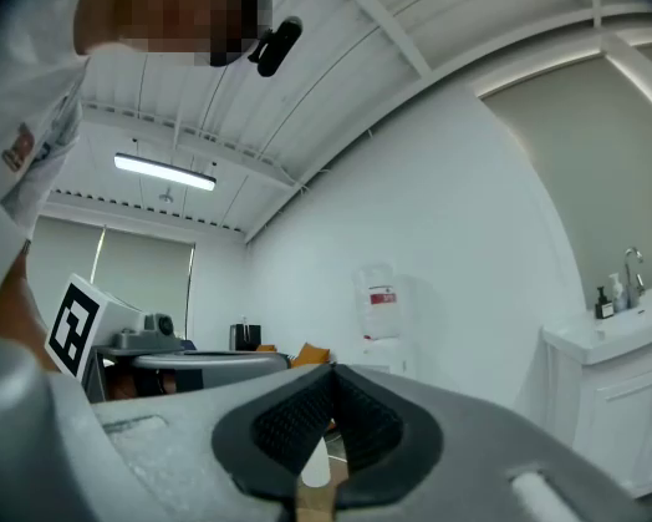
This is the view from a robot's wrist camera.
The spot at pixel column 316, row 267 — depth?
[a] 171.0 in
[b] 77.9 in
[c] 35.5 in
b

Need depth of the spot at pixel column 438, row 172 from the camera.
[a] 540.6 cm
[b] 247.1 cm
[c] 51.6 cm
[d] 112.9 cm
d

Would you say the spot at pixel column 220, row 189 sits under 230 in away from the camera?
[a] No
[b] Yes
b

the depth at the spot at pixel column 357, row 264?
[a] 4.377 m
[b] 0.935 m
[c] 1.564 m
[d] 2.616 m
c

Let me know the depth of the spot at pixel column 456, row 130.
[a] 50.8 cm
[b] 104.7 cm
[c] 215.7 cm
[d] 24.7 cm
b

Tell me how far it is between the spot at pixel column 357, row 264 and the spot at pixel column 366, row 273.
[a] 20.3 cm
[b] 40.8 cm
b

